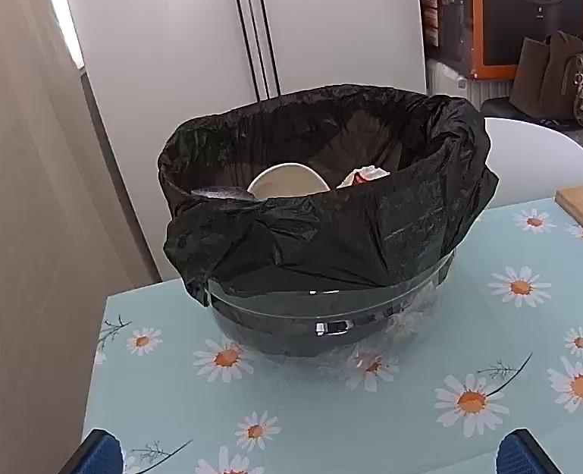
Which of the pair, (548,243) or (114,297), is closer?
(548,243)

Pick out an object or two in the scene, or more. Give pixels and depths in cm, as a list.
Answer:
- tabletop [385, 453]: 31.7 cm

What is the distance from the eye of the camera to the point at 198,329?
0.468 metres

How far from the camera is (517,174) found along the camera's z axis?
0.615 metres

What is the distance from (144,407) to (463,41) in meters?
1.183

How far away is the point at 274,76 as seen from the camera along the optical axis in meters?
1.332

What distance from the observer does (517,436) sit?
9.4cm

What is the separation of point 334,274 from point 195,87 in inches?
45.59

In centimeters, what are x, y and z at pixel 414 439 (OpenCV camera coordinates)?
(9.4, 15.2, 32.3)

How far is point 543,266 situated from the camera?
458mm

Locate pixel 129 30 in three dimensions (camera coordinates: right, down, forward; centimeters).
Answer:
(-45.7, -59.7, 118.4)

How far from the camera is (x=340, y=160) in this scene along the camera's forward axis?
499 mm

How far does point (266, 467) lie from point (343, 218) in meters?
0.199

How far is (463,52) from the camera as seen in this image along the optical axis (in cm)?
115.8

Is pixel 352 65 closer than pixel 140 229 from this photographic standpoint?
Yes

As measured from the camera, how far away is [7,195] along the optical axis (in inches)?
27.48

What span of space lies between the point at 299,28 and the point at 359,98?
0.940 meters
